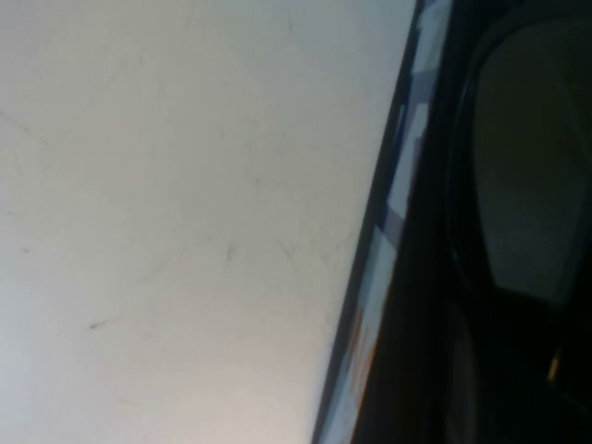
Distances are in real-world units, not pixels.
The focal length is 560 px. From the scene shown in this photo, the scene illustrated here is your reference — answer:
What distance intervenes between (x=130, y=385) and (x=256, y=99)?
91 mm

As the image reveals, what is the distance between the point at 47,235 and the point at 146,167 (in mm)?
34

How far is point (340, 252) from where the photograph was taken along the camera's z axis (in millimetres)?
157

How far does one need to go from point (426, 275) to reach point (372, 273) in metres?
0.02

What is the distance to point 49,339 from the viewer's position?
16.4 cm

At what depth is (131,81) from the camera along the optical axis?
0.497 feet

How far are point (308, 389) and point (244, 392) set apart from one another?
0.02 metres

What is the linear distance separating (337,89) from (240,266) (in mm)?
56

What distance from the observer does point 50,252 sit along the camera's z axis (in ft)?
0.52

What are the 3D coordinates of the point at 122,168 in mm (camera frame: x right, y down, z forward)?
(-47, -18, 155)

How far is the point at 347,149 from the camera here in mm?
152

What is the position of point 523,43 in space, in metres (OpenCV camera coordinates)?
(0.054, -0.045, 0.134)

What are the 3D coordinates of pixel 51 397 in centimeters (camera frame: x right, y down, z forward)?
(-7.2, 4.8, 16.8)

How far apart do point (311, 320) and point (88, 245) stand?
66 mm

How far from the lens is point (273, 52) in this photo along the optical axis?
0.15 metres

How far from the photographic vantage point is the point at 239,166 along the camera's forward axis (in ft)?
0.51

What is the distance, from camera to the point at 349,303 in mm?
159

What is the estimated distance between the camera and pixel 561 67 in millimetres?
135
